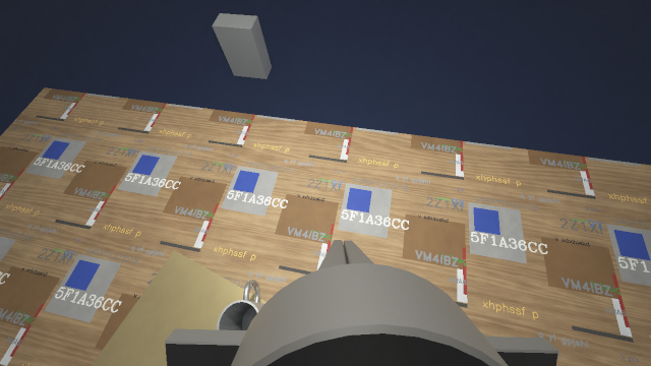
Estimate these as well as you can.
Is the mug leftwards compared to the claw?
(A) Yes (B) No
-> A
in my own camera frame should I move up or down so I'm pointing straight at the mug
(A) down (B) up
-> A
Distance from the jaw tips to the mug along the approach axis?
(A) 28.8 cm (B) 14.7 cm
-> A
